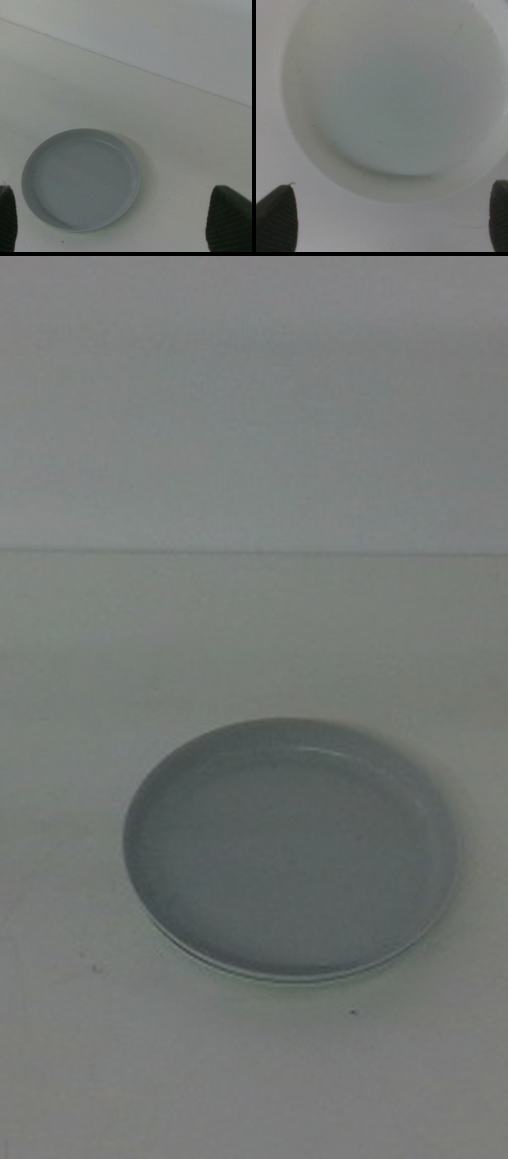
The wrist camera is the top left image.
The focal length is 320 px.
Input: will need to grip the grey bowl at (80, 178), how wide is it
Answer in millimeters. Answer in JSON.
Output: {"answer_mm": 189}
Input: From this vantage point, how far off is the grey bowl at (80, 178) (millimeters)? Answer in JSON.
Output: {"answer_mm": 515}
